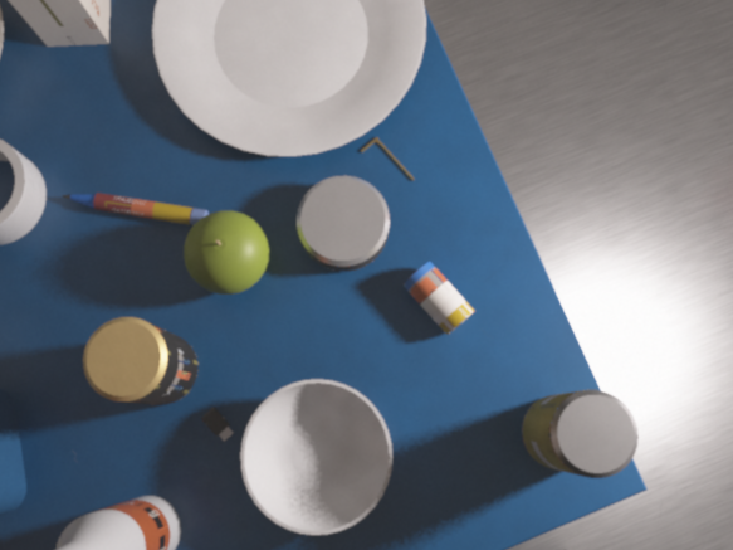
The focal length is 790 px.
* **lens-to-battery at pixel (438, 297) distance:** 708 mm
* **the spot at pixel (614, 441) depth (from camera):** 598 mm
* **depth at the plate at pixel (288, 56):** 782 mm
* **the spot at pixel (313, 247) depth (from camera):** 714 mm
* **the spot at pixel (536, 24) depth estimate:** 1453 mm
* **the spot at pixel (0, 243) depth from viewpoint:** 746 mm
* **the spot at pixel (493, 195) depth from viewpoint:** 759 mm
